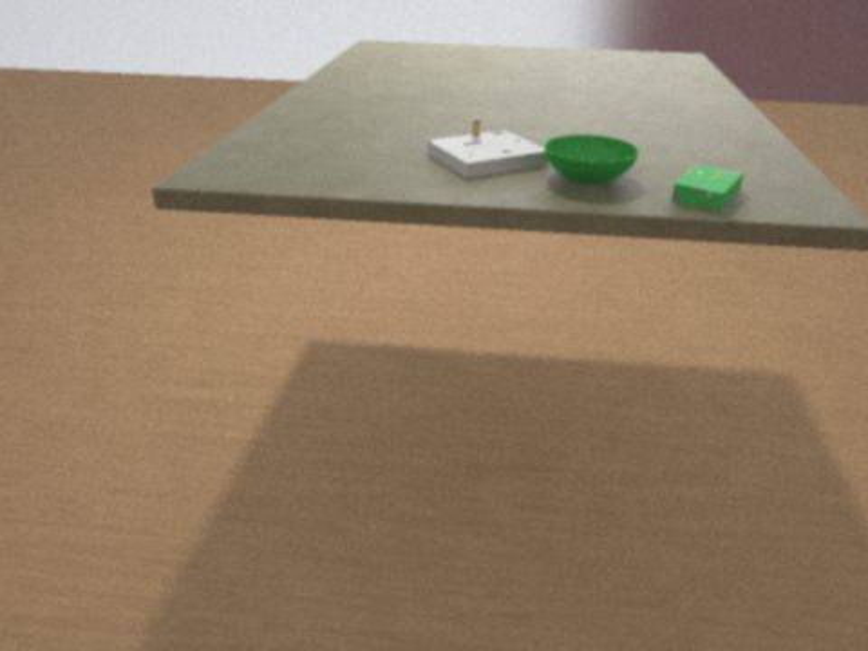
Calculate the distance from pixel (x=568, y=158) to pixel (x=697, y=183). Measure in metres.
0.17
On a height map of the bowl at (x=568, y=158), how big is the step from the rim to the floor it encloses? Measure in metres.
0.04
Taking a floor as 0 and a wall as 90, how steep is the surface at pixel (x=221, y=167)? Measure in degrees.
0
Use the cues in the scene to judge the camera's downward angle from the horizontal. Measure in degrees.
30
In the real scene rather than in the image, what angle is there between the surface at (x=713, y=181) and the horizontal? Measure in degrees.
1
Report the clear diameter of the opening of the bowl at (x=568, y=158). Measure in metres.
0.13
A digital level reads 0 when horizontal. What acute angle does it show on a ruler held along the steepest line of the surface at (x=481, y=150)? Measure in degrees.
0
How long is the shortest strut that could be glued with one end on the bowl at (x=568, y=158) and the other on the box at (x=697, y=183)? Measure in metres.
0.07
